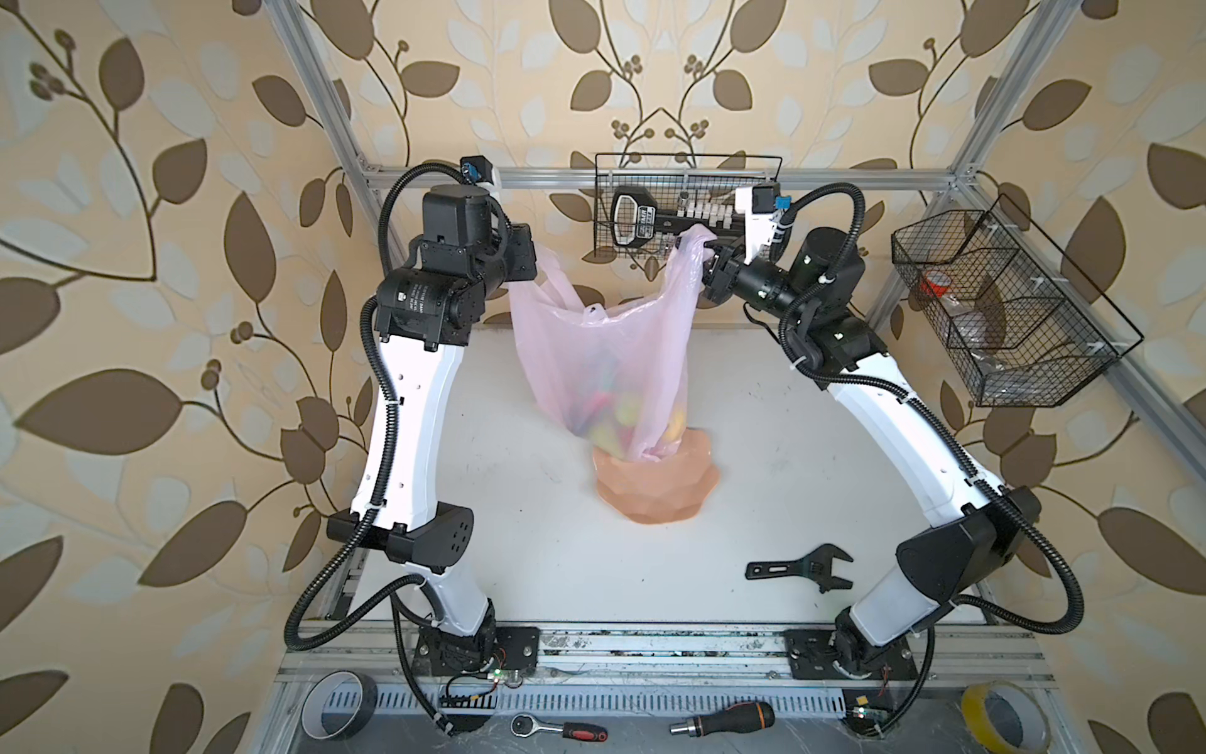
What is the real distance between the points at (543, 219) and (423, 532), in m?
0.757
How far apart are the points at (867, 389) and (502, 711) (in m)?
0.706
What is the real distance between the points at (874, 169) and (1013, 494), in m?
0.731
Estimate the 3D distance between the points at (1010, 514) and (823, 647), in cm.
46.8
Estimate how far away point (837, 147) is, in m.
0.901
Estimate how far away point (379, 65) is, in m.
0.799
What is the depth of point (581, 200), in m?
0.985
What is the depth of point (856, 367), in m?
0.508
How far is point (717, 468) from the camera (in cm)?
98.0
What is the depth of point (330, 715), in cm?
70.0
